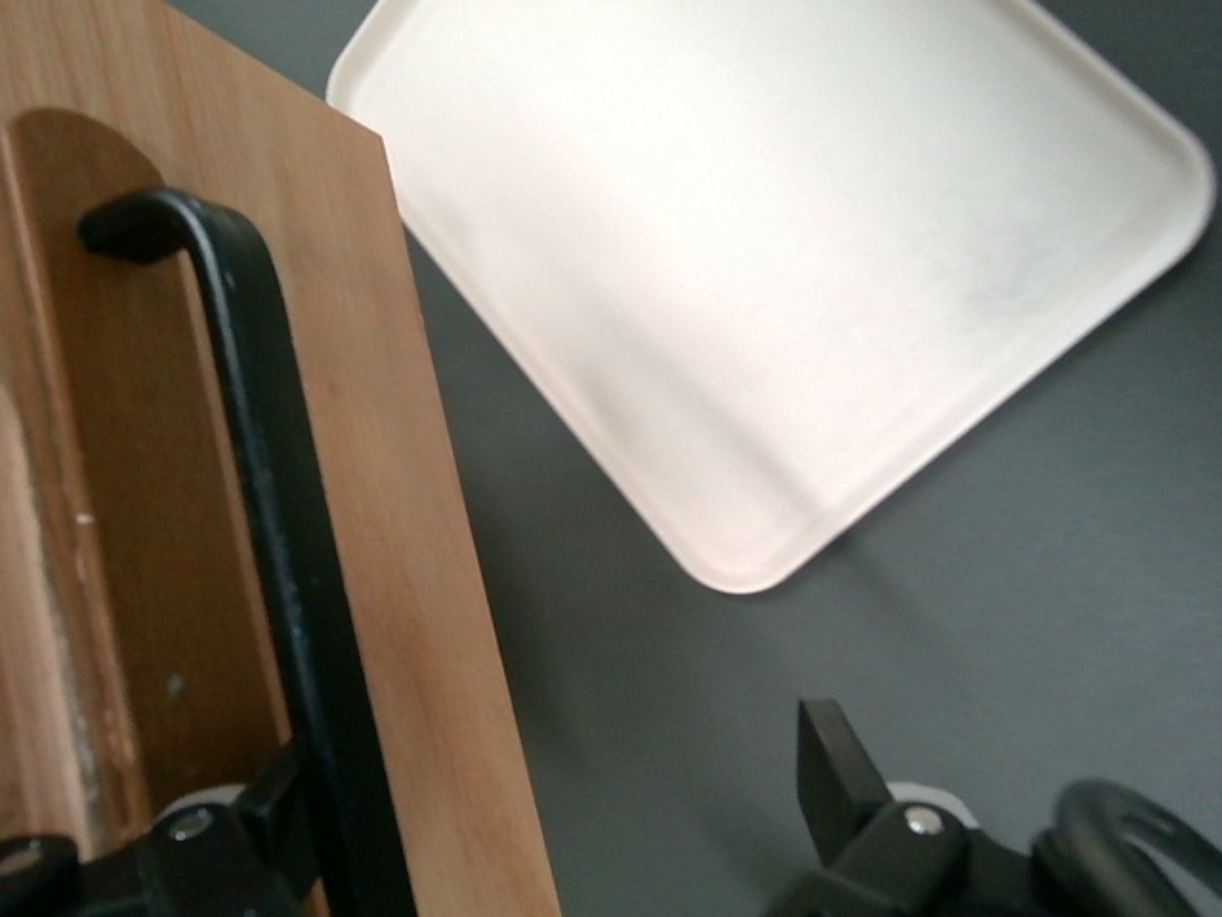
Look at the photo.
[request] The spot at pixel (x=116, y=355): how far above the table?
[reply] Its height is 25.7 centimeters.
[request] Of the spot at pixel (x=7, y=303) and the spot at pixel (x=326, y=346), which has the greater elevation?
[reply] It's the spot at pixel (x=7, y=303).
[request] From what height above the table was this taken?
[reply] It's 34.9 centimeters up.
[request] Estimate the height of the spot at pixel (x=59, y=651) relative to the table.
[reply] Its height is 27.4 centimeters.
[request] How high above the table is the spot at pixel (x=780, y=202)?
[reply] Its height is 0.0 centimeters.
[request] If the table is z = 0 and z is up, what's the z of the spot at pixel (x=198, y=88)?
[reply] It's 22.3 centimeters up.
